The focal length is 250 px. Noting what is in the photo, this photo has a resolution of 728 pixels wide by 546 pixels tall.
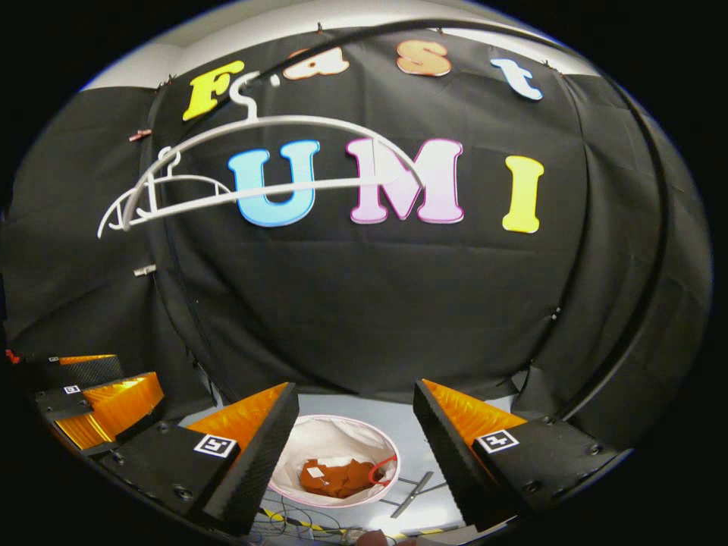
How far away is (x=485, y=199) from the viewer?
0.684 metres

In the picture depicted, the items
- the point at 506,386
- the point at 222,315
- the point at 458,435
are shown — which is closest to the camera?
the point at 458,435

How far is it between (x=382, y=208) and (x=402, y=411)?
1.056 metres

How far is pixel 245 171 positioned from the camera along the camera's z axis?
677 millimetres

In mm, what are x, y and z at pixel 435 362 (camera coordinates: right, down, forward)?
(302, 420, 914)

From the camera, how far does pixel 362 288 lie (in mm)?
806

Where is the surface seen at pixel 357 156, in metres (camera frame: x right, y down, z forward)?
(-0.015, -0.400, 0.659)

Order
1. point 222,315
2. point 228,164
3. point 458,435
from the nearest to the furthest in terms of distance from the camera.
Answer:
point 458,435, point 228,164, point 222,315

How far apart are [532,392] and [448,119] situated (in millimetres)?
1377

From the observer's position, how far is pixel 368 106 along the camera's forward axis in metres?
0.603

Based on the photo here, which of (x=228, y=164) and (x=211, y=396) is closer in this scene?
(x=228, y=164)

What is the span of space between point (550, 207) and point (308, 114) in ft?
3.006

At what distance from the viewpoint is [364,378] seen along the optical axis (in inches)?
37.65

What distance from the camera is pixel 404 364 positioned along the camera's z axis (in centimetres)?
91.9

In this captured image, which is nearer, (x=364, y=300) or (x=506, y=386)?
(x=364, y=300)

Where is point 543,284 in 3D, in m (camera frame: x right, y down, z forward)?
(0.720, 0.047, 0.778)

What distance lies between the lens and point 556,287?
77.8cm

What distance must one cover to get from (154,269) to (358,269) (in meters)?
0.845

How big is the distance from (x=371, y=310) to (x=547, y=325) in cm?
82.4

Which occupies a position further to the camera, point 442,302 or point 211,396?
point 211,396

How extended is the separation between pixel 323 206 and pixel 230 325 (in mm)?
666

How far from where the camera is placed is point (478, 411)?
0.097 meters

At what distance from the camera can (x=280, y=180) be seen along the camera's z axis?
2.277ft
